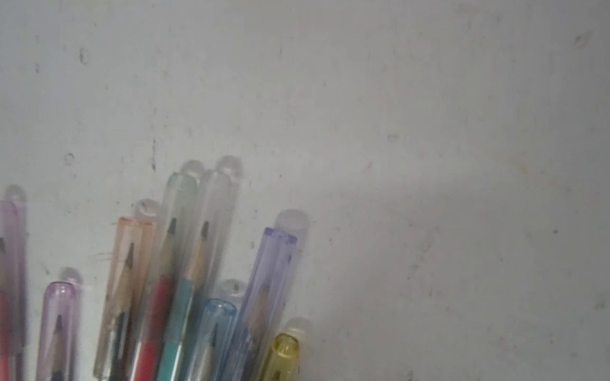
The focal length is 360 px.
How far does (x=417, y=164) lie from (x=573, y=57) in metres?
0.044

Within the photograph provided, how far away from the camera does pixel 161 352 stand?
101 mm

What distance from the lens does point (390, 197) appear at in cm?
10.1

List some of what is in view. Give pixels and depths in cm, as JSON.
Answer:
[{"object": "yellow cap", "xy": [278, 377], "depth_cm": 9.6}]

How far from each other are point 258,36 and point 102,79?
0.166ft

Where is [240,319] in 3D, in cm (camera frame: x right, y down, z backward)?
(-1.9, 3.7, -10.1)

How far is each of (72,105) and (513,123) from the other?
0.129 m

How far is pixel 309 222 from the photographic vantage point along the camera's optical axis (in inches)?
4.02

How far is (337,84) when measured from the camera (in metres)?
0.106

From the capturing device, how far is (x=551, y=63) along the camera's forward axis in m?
0.102

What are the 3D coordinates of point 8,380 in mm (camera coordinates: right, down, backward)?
(-101, 60, -103)

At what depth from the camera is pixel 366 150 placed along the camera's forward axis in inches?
4.07

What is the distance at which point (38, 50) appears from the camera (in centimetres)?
11.5

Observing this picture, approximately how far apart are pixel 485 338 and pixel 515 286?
15 mm

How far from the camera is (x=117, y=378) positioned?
0.101 metres
